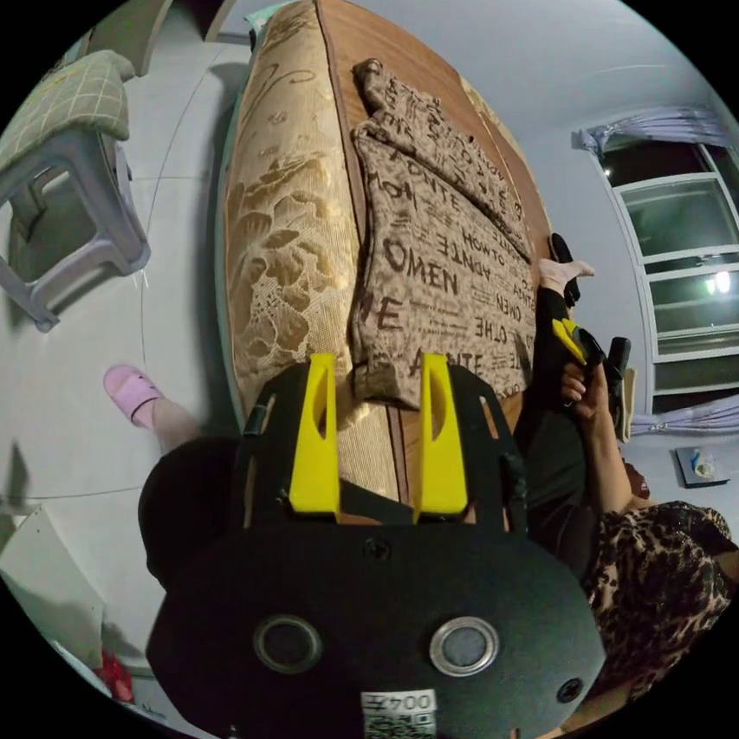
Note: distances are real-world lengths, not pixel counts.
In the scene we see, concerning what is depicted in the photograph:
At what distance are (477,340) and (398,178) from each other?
261mm

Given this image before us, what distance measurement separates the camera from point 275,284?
22.4 cm

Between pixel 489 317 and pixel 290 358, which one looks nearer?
pixel 290 358

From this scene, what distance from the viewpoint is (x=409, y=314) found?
249 mm

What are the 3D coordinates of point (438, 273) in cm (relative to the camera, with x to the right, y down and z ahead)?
(9.0, -12.5, 29.5)

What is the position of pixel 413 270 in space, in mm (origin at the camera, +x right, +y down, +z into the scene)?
(50, -111, 259)

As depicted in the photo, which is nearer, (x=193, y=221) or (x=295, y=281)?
(x=295, y=281)

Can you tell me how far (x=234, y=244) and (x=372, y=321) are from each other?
205 millimetres

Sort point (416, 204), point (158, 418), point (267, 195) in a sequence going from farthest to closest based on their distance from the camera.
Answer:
point (158, 418), point (416, 204), point (267, 195)

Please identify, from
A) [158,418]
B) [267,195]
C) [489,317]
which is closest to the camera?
[267,195]

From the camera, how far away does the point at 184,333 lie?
0.58 meters

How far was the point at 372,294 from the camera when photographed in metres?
0.22

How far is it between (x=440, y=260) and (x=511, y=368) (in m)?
0.29

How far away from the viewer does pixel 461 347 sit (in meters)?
0.32

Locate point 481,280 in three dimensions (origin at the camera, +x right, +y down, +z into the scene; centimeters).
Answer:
(19.4, -15.3, 37.9)

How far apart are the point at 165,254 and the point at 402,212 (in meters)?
0.72

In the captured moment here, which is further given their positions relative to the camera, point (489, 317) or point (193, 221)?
point (193, 221)

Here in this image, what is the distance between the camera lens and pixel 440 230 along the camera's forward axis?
310 millimetres

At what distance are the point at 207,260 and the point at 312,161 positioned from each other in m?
0.60

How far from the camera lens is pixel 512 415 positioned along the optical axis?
18.44 inches

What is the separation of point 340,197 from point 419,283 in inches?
5.15

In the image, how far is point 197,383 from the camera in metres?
0.60

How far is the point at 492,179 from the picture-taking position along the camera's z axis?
1.620 ft
